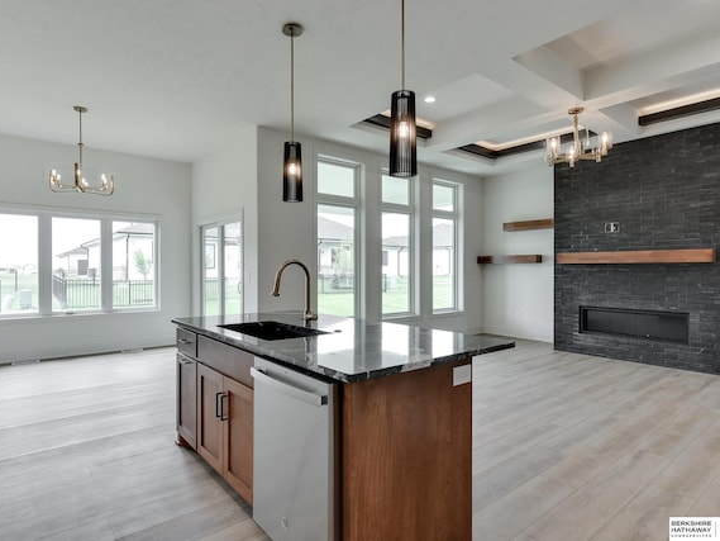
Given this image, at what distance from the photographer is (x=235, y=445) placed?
2.33 m

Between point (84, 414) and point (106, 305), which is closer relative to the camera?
point (84, 414)

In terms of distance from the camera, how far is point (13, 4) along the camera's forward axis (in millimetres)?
2789

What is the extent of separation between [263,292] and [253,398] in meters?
3.20

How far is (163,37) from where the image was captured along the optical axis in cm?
320

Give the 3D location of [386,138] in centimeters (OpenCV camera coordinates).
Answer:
(34, -172, 570)

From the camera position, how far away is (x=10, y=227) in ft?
18.6

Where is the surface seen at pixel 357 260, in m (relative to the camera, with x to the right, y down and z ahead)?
(-0.04, -0.15, 6.37)

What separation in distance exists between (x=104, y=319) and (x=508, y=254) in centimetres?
660

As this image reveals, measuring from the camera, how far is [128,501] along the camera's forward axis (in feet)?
7.67

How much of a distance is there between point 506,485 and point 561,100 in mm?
3691

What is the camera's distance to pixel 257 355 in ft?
6.72

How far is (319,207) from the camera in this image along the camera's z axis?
5.95 meters

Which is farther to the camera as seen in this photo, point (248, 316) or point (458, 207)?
point (458, 207)

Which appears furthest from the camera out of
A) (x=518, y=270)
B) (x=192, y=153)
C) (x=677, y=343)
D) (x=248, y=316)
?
(x=518, y=270)

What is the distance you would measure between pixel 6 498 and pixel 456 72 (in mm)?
4299

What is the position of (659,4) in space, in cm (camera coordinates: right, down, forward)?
(216, -192, 317)

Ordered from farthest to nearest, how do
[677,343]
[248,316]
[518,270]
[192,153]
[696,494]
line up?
[518,270], [192,153], [677,343], [248,316], [696,494]

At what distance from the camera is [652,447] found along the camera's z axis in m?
3.03

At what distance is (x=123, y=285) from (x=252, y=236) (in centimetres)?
261

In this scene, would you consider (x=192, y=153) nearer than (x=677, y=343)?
No

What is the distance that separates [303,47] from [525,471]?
3.37m

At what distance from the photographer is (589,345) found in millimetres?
6226
